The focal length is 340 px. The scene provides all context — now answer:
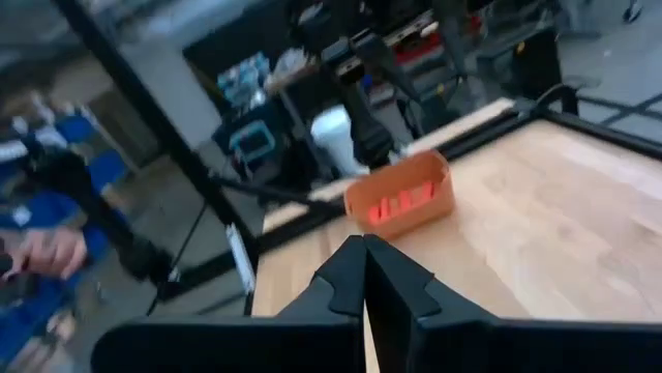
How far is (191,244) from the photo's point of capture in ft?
10.80

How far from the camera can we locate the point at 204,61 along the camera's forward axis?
4027mm

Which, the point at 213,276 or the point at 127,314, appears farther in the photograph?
the point at 127,314

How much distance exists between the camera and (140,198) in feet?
14.95

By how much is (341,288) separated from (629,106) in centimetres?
261.1

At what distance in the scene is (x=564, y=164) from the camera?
0.58 m

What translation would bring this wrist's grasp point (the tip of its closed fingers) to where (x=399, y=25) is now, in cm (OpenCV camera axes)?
(5.9, -18.8, 23.6)

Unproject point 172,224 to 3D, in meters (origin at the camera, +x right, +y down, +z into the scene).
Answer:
(-1.938, 0.426, 4.019)

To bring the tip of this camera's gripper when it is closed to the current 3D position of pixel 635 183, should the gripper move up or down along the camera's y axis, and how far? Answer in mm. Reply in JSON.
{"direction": "up", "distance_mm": 26}

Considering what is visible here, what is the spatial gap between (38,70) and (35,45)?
0.948 ft

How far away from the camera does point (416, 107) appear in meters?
2.31

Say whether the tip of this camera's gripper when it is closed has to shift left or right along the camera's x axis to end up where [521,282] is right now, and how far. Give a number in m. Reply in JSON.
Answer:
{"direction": "right", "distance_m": 0.240}

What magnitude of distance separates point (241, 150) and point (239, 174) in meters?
0.25

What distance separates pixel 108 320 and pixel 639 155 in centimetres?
364.3

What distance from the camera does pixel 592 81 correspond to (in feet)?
7.77

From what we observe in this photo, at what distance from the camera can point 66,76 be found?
4.07 m

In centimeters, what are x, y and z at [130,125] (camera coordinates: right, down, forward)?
(-272.2, -84.7, 447.3)

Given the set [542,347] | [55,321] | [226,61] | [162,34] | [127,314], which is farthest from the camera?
[162,34]

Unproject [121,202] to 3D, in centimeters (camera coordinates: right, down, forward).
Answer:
(-277.4, 17.9, 435.8)

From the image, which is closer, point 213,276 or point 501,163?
point 501,163

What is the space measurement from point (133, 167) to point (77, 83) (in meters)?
1.19

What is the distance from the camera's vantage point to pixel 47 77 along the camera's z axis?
3.99 m

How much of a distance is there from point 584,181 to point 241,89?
2.67 m

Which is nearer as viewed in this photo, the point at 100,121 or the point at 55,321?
the point at 55,321

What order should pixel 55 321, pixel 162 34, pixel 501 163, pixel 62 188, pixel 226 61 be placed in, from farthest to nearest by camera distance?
pixel 162 34 > pixel 226 61 > pixel 55 321 > pixel 62 188 > pixel 501 163

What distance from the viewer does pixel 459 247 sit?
1.780ft

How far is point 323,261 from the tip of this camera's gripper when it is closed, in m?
0.59
